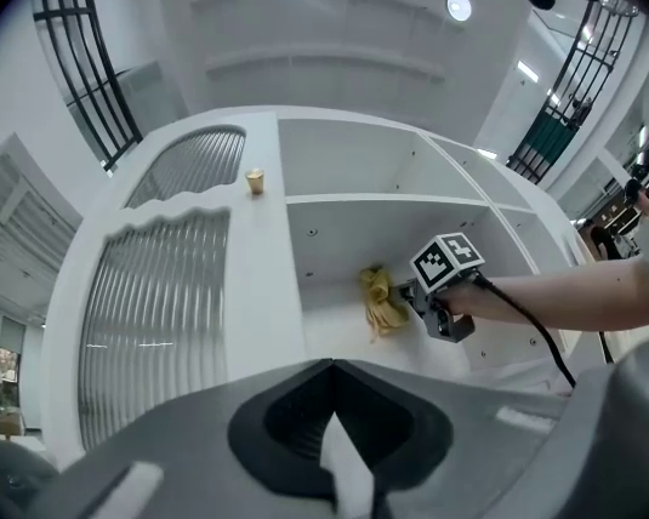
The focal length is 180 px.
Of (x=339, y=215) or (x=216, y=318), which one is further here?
(x=339, y=215)

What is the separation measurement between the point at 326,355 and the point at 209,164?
0.40 meters

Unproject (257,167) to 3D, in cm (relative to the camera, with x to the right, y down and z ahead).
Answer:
(-8.8, -12.1, 22.2)

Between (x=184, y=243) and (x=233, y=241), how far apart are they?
5.9 cm

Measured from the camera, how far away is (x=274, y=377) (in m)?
0.08

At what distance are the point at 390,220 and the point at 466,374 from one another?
1.414 feet

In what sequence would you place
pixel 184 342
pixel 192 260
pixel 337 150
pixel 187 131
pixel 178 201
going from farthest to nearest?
pixel 337 150, pixel 187 131, pixel 178 201, pixel 192 260, pixel 184 342

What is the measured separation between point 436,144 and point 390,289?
16.40 inches

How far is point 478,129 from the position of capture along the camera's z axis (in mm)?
2814

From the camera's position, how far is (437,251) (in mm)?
235

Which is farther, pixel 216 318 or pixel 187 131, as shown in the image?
pixel 187 131

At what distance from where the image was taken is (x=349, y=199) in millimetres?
226

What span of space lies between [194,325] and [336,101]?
323.1cm

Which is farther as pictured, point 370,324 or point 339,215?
point 370,324

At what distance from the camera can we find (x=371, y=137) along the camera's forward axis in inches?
17.40

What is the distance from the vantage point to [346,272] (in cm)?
39.7

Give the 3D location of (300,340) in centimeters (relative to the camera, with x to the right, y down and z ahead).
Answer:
(-1.7, 5.6, 12.0)

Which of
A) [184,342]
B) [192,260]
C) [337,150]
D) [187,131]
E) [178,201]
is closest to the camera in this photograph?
[184,342]

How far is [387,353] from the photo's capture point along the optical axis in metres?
0.35

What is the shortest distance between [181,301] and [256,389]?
0.12 meters

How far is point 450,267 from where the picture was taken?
217 millimetres

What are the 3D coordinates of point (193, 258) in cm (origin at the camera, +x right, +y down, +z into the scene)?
(-12.4, -0.2, 15.3)

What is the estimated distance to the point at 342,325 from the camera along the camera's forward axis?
0.38m
